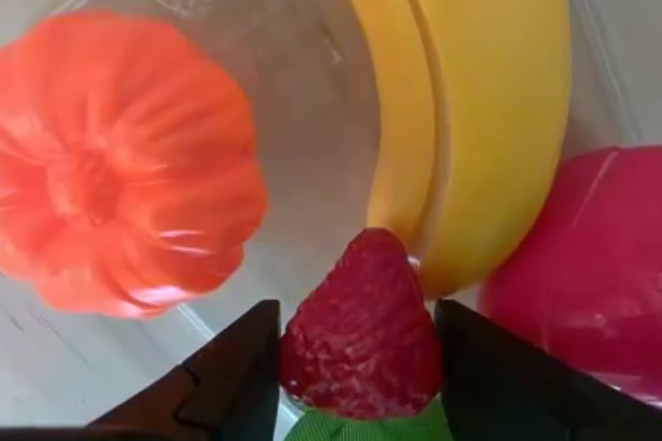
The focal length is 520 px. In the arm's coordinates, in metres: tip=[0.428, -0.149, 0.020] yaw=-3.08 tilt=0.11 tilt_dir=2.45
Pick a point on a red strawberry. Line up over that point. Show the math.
Red strawberry: pixel (361, 343)
Spot straight below the gripper: (367, 328)
Gap right in the image ≈ -0.005 m
Gap up in the image ≈ 0.013 m (measured in the arm's xy plane; from this camera angle, the point appears below the landing spot)
Image right, in the arm's axes = (cos(yaw), sin(yaw)) = (cos(-3.08), sin(-3.08)) = (-0.998, -0.062)
Image up, in the arm's axes = (-sin(yaw), cos(yaw)) = (0.062, -0.998)
Move = gap right × image right + gap up × image up = -0.005 × (-0.998, -0.062) + 0.013 × (0.062, -0.998) = (0.006, -0.013) m
Goal = tip + move = (0.428, -0.149) + (0.006, -0.013) = (0.434, -0.162) m
Length of the move = √(0.006² + (-0.013)²) = 0.014 m
Lined up to begin with (within 0.02 m)? 0.014 < 0.02, so yes
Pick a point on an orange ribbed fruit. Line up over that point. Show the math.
Orange ribbed fruit: pixel (102, 162)
Spot straight below the gripper: (367, 328)
Gap right in the image ≈ -0.044 m
Gap up in the image ≈ 0.042 m
Image right, in the arm's axes = (cos(yaw), sin(yaw)) = (cos(-3.08), sin(-3.08)) = (-0.998, -0.062)
Image up, in the arm's axes = (-sin(yaw), cos(yaw)) = (0.062, -0.998)
Move = gap right × image right + gap up × image up = -0.044 × (-0.998, -0.062) + 0.042 × (0.062, -0.998) = (0.047, -0.039) m
Goal = tip + move = (0.428, -0.149) + (0.047, -0.039) = (0.475, -0.188) m
Length of the move = √(0.047² + (-0.039)²) = 0.061 m
Lined up to begin with (within 0.02 m)? 0.061 ≥ 0.02, so no
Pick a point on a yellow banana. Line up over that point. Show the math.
Yellow banana: pixel (475, 91)
Spot straight below the gripper: (367, 328)
Gap right in the image ≈ 0.012 m
Gap up in the image ≈ 0.051 m
Image right, in the arm's axes = (cos(yaw), sin(yaw)) = (cos(-3.08), sin(-3.08)) = (-0.998, -0.062)
Image up, in the arm's axes = (-sin(yaw), cos(yaw)) = (0.062, -0.998)
Move = gap right × image right + gap up × image up = 0.012 × (-0.998, -0.062) + 0.051 × (0.062, -0.998) = (-0.009, -0.052) m
Goal = tip + move = (0.428, -0.149) + (-0.009, -0.052) = (0.419, -0.201) m
Length of the move = √((-0.009)² + (-0.052)²) = 0.053 m
Lined up to begin with (within 0.02 m)? 0.053 ≥ 0.02, so no
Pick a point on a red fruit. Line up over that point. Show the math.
Red fruit: pixel (656, 291)
Spot straight below the gripper: (367, 328)
Gap right in the image ≈ 0.042 m
Gap up in the image ≈ 0.021 m
Image right, in the arm's axes = (cos(yaw), sin(yaw)) = (cos(-3.08), sin(-3.08)) = (-0.998, -0.062)
Image up, in the arm's axes = (-sin(yaw), cos(yaw)) = (0.062, -0.998)
Move = gap right × image right + gap up × image up = 0.042 × (-0.998, -0.062) + 0.021 × (0.062, -0.998) = (-0.041, -0.024) m
Goal = tip + move = (0.428, -0.149) + (-0.041, -0.024) = (0.387, -0.173) m
Length of the move = √((-0.041)² + (-0.024)²) = 0.048 m
Lined up to begin with (within 0.02 m)? 0.048 ≥ 0.02, so no
